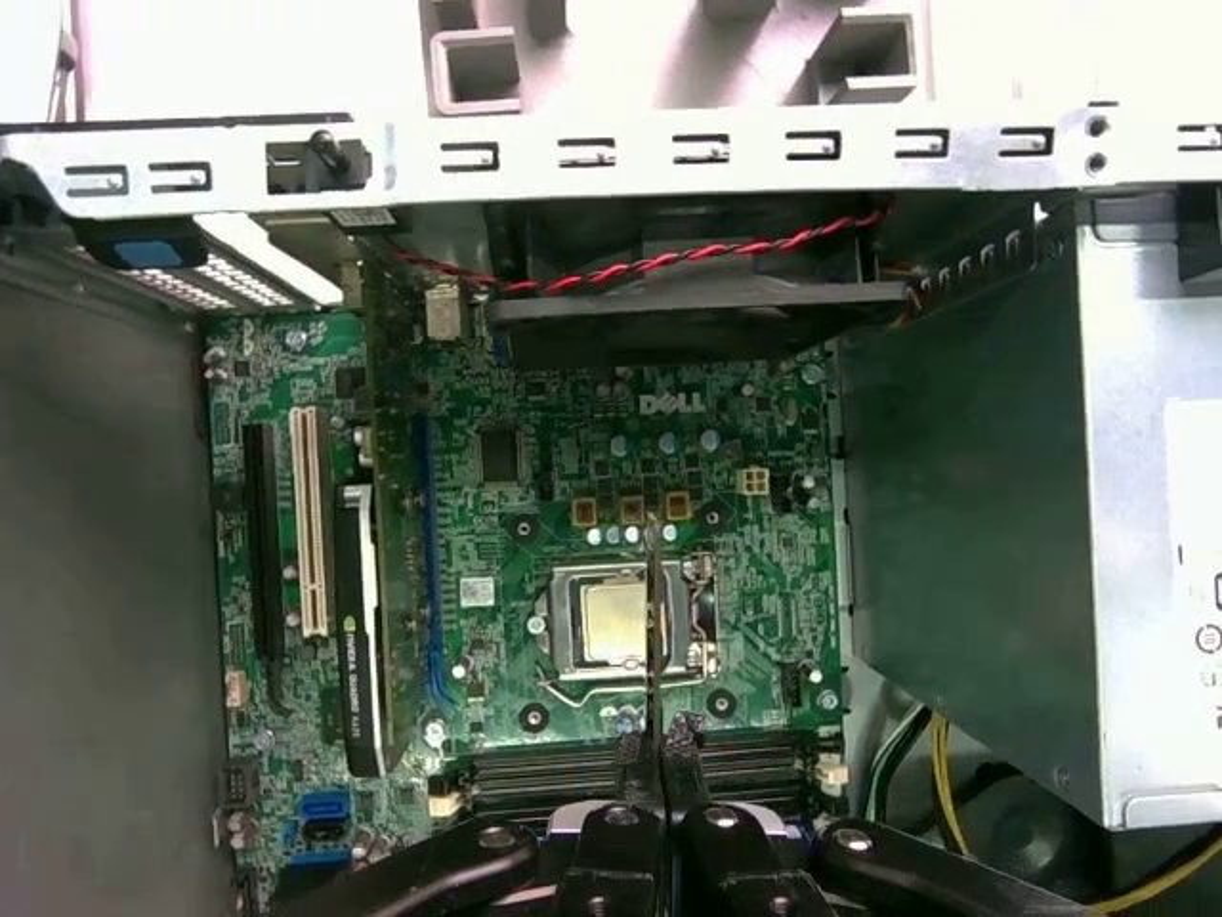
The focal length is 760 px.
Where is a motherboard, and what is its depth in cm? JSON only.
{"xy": [440, 514], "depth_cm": 29.6}
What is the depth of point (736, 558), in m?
0.303
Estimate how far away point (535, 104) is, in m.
0.306
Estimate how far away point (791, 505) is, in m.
0.302
